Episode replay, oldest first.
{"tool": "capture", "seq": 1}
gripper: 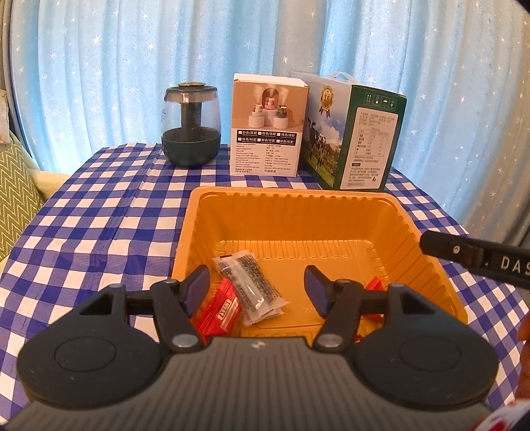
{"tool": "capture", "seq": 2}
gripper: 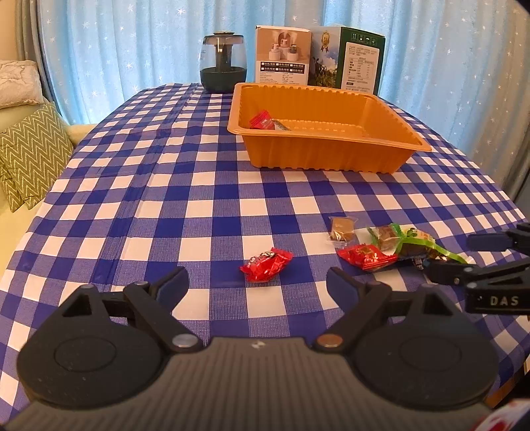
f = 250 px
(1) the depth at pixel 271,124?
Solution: About 30.8 cm.
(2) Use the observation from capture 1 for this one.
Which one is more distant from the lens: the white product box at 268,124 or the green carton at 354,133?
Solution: The white product box, it's more distant.
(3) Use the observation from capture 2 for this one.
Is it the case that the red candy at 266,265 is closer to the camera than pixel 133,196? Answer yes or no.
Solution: yes
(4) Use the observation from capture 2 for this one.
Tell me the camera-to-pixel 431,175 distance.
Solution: About 33.7 cm.
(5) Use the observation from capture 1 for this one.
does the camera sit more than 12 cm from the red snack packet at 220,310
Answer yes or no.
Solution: yes
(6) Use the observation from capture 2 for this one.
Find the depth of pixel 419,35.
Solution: 59.5 cm, roughly.
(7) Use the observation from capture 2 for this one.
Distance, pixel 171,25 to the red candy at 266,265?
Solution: Approximately 98.4 cm.
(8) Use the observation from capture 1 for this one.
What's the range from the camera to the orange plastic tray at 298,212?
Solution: 30.7 cm from the camera.
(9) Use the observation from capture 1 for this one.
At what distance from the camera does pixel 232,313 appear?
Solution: The depth is 18.3 cm.
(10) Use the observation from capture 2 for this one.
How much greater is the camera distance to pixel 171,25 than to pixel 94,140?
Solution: About 33.7 cm further away.
